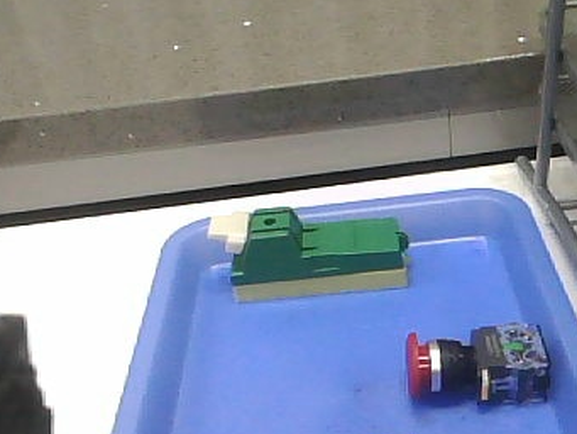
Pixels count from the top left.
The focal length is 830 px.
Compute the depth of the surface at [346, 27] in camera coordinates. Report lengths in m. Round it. 0.71 metres
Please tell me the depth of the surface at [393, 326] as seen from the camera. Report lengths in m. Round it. 0.52 metres
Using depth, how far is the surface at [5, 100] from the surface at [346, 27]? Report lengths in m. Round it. 0.28 metres
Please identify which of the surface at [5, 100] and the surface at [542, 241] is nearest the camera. the surface at [542, 241]
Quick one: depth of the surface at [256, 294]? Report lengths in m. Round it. 0.56 metres
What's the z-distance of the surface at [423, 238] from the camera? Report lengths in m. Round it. 0.59 metres
